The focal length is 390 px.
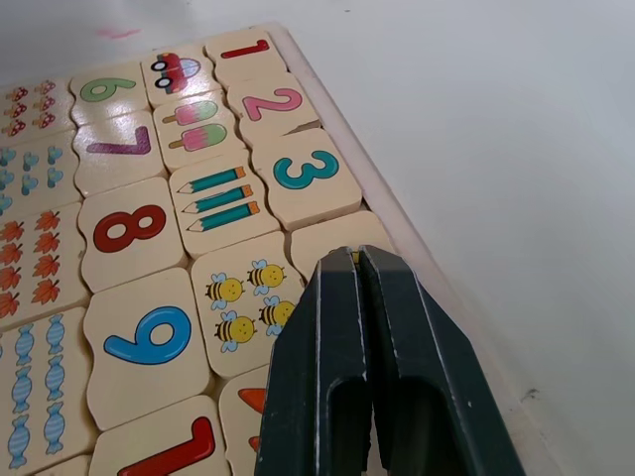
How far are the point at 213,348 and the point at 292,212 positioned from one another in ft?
0.146

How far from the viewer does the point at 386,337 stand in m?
0.065

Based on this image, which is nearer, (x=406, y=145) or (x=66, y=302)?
(x=66, y=302)

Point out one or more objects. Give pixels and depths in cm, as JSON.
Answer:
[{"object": "pale tile", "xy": [332, 235], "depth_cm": 11.0}]

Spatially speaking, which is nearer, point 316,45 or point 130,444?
point 130,444

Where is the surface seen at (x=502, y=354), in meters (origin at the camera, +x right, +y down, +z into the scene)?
(0.049, 0.032, 0.094)

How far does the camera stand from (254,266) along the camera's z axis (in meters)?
0.105

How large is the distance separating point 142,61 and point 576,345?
18.8 centimetres

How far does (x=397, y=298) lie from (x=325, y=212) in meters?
0.047

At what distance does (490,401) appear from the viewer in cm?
5.6

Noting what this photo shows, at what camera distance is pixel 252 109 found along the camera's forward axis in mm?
142

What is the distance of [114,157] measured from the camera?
13.1 cm

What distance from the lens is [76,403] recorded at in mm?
87

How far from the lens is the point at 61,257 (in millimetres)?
110

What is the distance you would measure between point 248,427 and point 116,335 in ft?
0.136

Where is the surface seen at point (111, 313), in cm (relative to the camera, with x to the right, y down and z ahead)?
(-5.2, 2.2, 9.9)

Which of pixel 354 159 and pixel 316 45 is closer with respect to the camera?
pixel 354 159

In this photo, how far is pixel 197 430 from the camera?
83 millimetres
